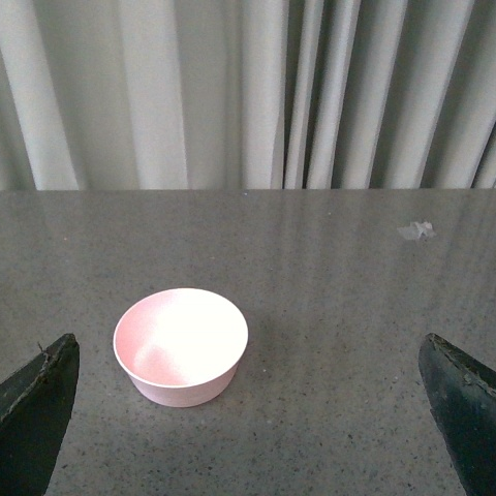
- the bowl width: 118 millimeters
- the bowl range from camera: 415 millimeters
